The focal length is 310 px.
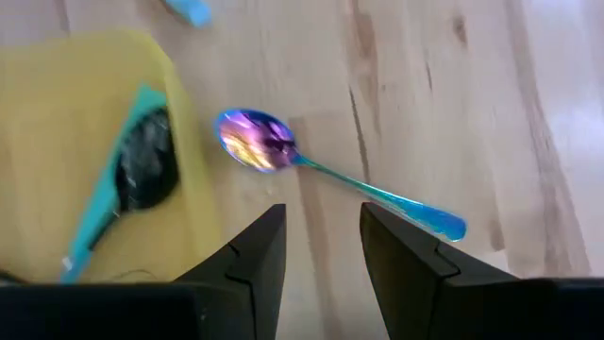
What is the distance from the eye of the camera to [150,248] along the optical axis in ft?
0.65

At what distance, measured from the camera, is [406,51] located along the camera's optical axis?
8.24 inches

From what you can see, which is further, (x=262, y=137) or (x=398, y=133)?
(x=398, y=133)

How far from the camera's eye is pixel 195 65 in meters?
0.20

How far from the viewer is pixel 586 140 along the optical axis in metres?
0.21

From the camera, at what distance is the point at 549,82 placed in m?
0.21

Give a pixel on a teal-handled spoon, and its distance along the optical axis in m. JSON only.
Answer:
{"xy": [114, 199], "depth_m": 0.185}

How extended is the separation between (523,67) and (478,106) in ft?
0.14

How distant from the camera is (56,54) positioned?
0.20 m

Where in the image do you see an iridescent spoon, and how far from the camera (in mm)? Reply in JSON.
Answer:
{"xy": [311, 164], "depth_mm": 202}

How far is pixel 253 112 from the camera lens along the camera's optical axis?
0.624ft

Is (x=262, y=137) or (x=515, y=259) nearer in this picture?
(x=262, y=137)

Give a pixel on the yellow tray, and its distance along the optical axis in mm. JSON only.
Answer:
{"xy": [66, 142], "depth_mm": 197}

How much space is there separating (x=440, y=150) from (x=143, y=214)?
0.20 metres

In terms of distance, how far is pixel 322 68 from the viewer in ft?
0.68

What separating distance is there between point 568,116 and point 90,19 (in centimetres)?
33.2

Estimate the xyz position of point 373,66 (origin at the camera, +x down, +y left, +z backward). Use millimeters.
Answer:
(-69, -49, -208)

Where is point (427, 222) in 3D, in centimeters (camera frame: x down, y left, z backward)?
(3.6, -8.6, -20.6)
